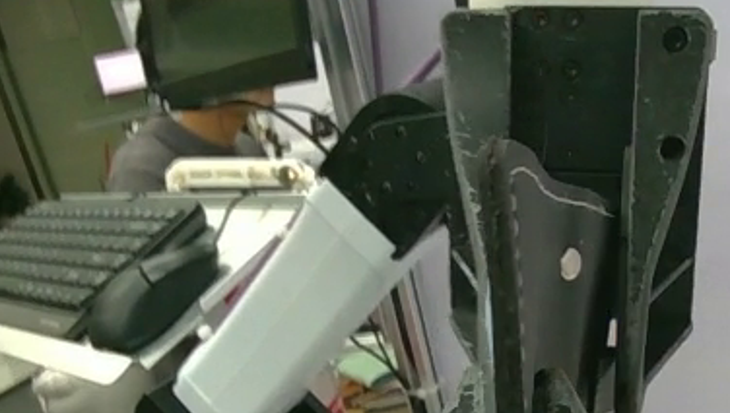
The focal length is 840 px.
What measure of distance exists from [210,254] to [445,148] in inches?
11.92

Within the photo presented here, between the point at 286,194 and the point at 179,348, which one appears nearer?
the point at 179,348

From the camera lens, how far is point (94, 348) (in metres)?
0.584

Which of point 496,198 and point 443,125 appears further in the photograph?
point 443,125

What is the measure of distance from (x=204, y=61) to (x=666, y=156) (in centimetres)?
56.0

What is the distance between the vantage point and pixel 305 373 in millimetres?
451

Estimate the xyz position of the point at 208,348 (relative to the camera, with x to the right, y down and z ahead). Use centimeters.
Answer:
(-8.2, 7.8, 47.4)

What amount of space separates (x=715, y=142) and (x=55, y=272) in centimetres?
53.4

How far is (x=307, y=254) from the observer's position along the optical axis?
421 mm

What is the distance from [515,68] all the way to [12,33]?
538.2 centimetres

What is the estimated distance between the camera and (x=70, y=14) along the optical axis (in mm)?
5070

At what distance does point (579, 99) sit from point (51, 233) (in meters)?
0.653

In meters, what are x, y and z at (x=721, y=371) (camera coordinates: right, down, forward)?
(0.305, 0.141, 0.673)

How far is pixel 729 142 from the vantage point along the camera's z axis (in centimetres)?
62.4

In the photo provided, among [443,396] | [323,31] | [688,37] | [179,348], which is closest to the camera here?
[688,37]

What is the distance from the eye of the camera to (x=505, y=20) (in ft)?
0.806

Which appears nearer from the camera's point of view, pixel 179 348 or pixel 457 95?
pixel 457 95

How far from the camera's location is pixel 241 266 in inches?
24.09

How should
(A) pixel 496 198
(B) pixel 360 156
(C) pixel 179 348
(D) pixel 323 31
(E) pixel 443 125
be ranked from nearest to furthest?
(A) pixel 496 198 → (E) pixel 443 125 → (B) pixel 360 156 → (C) pixel 179 348 → (D) pixel 323 31

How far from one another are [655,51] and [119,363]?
1.361 feet

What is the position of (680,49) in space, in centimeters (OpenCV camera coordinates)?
(9.1, -4.6, 23.5)

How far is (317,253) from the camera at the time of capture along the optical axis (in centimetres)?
41.7

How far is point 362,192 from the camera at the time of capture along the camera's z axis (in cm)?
38.9
